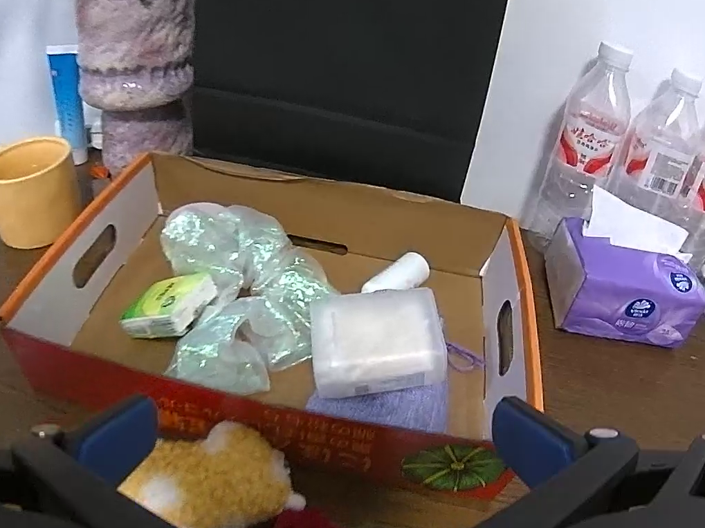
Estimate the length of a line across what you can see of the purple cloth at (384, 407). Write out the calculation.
True size: about 9.6 cm
Edge pixels: (306, 407), (447, 407)
Size in pixels = 447 - 306 = 141 px
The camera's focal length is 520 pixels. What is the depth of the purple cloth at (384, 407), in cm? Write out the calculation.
Depth = focal length * true size / size in pixels = 520 * 9.6 / 141 = 35.4 cm
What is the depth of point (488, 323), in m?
0.403
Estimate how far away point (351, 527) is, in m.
0.277
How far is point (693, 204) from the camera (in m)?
0.413
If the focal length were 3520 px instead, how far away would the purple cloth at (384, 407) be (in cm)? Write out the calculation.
Depth = focal length * true size / size in pixels = 3520 * 9.6 / 141 = 239.7 cm
